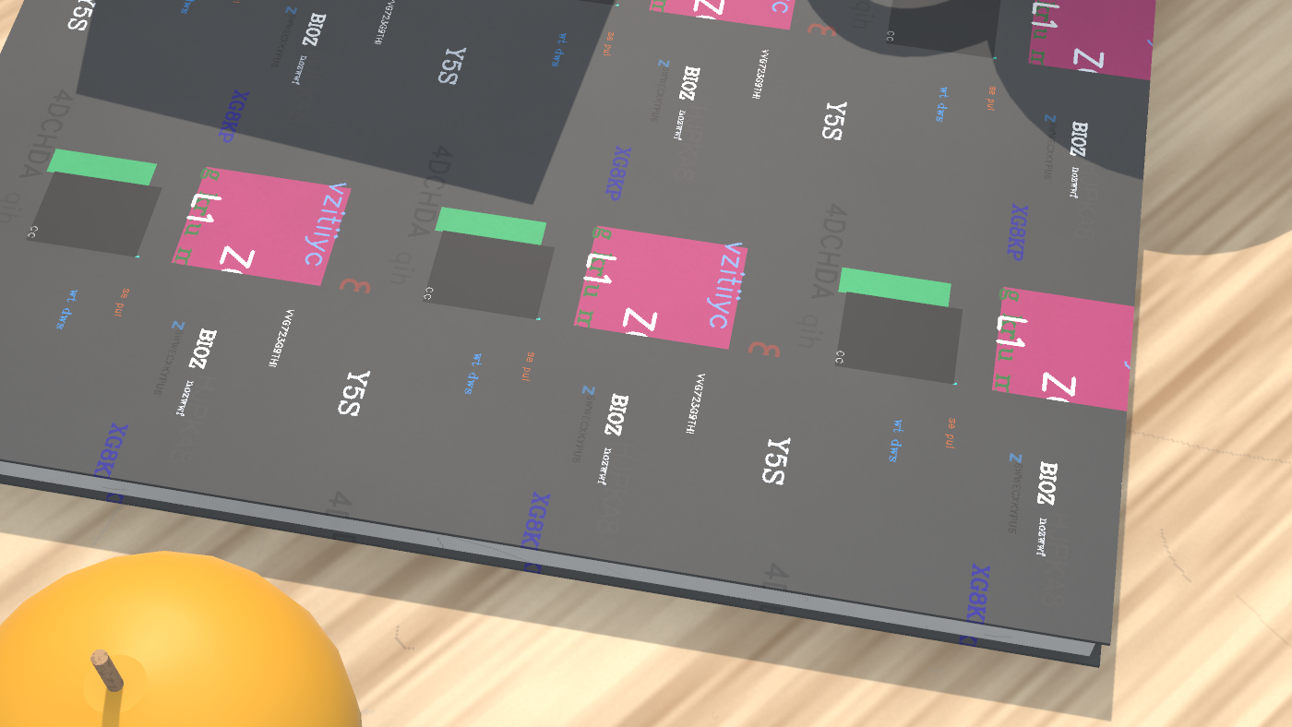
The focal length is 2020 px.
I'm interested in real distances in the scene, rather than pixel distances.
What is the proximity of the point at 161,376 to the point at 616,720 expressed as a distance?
0.109 meters

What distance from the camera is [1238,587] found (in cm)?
37.3

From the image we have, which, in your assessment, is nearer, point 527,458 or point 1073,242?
point 527,458

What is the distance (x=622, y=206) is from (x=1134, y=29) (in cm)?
11.8

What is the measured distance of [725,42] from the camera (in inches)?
16.78

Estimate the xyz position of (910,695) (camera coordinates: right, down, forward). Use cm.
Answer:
(4.7, 5.9, 36.2)

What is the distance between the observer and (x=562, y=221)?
1.321ft

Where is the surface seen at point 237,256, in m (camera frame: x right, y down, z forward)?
(-0.080, -0.021, 0.398)

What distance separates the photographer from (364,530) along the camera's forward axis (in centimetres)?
37.6

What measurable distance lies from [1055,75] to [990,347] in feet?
0.228

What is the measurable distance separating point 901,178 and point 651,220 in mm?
51

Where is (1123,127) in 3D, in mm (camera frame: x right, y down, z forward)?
(98, -48, 414)

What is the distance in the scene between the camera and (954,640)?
1.203ft

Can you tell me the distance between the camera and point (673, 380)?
383mm

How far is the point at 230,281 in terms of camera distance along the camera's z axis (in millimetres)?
395

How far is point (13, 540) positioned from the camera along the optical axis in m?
0.378

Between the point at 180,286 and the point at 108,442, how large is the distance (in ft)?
0.118

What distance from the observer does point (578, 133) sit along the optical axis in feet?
1.358

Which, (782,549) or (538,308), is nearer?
(782,549)

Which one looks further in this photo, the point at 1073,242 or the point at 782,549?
the point at 1073,242

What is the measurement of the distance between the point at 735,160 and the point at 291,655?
0.491 ft
